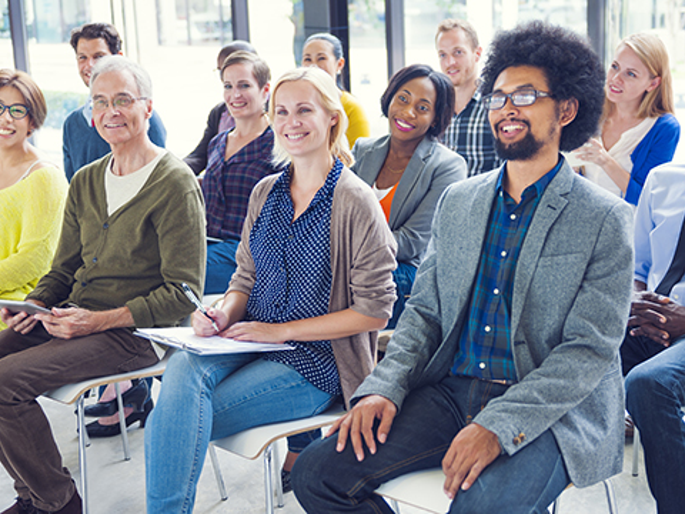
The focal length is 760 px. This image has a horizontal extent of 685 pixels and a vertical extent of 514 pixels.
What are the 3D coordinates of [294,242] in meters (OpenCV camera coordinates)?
(-0.13, -0.04, 2.01)

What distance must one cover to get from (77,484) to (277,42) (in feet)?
11.3

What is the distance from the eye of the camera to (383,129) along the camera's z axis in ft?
15.5

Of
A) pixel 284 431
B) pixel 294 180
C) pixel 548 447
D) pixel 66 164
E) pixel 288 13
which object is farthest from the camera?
pixel 288 13

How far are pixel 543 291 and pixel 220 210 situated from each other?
1847 mm

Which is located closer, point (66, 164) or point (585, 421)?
point (585, 421)

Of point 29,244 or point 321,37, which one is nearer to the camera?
point 29,244

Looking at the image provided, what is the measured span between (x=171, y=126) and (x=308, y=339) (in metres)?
4.16

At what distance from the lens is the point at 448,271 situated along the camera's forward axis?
5.65 feet

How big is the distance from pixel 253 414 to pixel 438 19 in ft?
11.8

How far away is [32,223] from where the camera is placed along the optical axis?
8.64 feet

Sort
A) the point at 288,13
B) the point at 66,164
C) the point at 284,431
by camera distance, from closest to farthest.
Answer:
1. the point at 284,431
2. the point at 66,164
3. the point at 288,13

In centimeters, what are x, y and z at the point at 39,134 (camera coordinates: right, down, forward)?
(-237, -96, 599)

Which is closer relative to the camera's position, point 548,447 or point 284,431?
point 548,447

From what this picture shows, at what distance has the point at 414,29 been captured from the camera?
490cm

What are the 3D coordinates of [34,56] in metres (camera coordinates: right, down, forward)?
(-2.35, -1.53, 5.85)

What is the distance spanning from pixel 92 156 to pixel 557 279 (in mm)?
2545

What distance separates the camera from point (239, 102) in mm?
3161

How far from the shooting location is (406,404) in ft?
5.57

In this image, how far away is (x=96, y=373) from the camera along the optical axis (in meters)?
2.18

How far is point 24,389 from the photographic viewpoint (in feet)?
6.92

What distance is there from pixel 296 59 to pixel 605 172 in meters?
2.88

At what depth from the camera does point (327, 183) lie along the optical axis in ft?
6.67
